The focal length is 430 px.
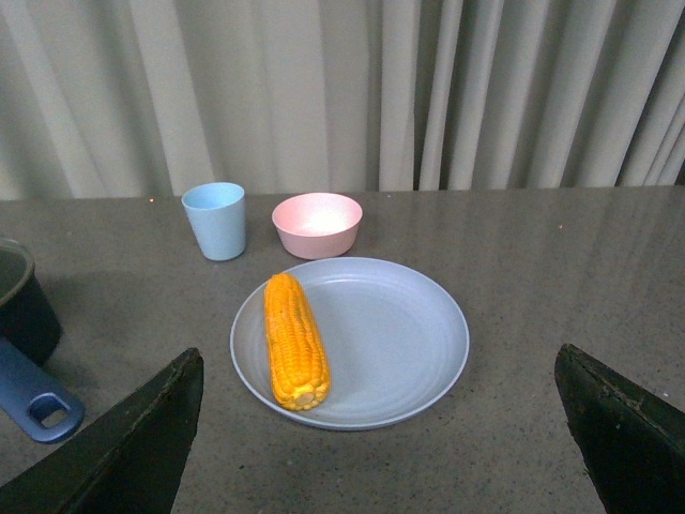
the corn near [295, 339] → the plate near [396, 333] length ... 0.113 m
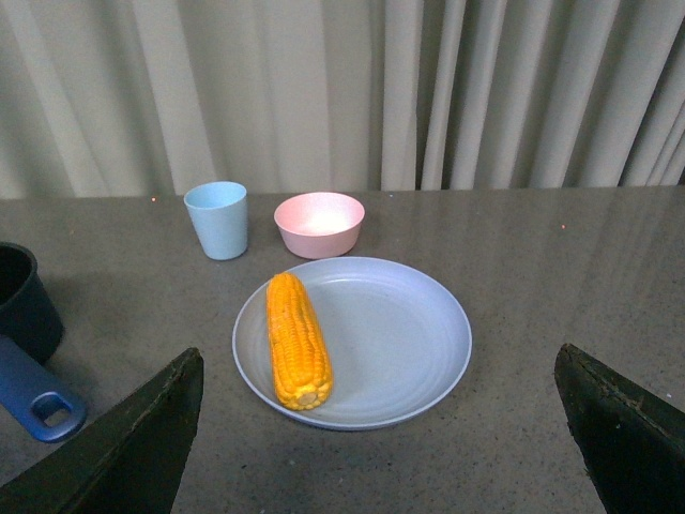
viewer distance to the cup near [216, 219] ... 0.504 m
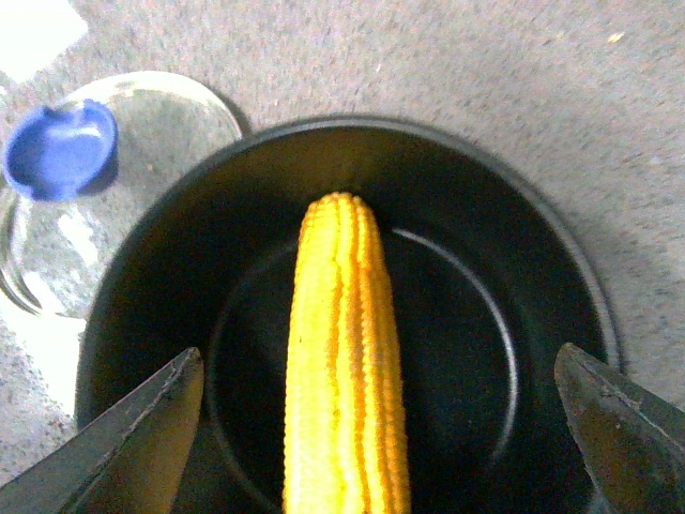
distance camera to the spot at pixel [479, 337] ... 0.204 m
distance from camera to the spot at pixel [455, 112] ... 0.252 m
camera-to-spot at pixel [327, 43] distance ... 0.278 m
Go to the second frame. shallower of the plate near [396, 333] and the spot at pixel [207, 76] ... the plate near [396, 333]
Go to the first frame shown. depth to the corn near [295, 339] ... 0.360 m
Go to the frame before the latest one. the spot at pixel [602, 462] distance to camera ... 0.084 m
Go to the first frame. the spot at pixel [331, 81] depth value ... 0.609 m
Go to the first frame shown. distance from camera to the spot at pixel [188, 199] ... 0.531 m
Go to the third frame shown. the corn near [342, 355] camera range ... 0.161 m
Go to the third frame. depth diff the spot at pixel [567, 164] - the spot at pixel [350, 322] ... 0.056 m
